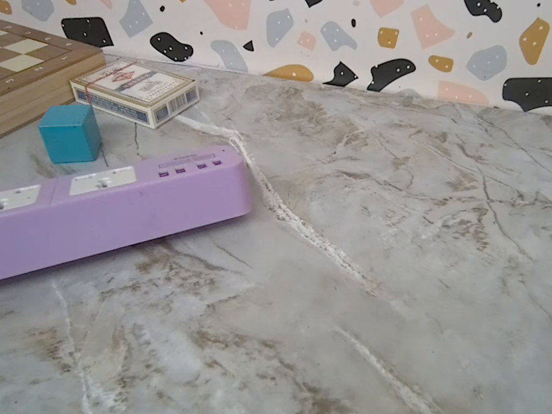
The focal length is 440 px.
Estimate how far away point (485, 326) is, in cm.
23.7
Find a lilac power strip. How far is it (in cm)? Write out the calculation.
Position in the image: (4, 233)
Endpoints: (78, 176), (98, 253)
Span in pixels = √((98 − 78)² + (253 − 176)²) = 80 px
Real span ≈ 4.3 cm
Depth = focal length × real span / span in pixels = 440 × 4.3 / 80 = 23.6 cm
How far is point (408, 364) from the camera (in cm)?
21.7
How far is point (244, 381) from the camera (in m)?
0.204
